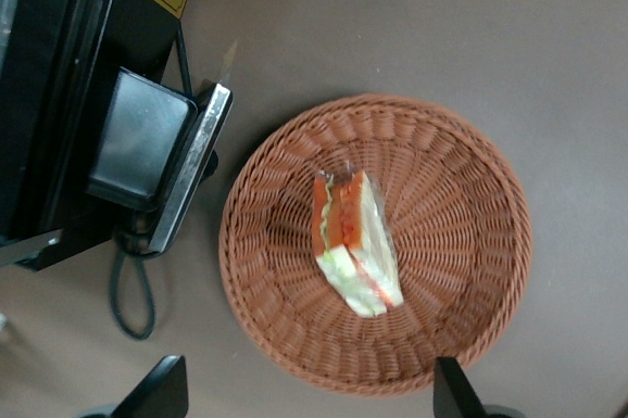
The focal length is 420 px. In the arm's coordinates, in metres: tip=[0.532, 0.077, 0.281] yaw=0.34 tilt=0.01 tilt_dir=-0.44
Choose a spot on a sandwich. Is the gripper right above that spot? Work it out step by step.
Sandwich: pixel (353, 243)
Spot straight below the gripper: (326, 260)
Error right in the image ≈ 0.021 m
Error up in the image ≈ 0.014 m
Image right, in the arm's axes = (cos(yaw), sin(yaw)) = (cos(0.34), sin(0.34)) = (0.943, 0.333)
Image up, in the arm's axes = (-sin(yaw), cos(yaw)) = (-0.333, 0.943)
Move = error right × image right + error up × image up = 0.021 × (0.943, 0.333) + 0.014 × (-0.333, 0.943) = (0.015, 0.020) m
Target = tip + move = (0.532, 0.077) + (0.015, 0.020) = (0.547, 0.097) m
Distance to move = √(0.015² + 0.020²) = 0.025 m
Lined up (within 0.02 m)? 0.025 ≥ 0.02, so no
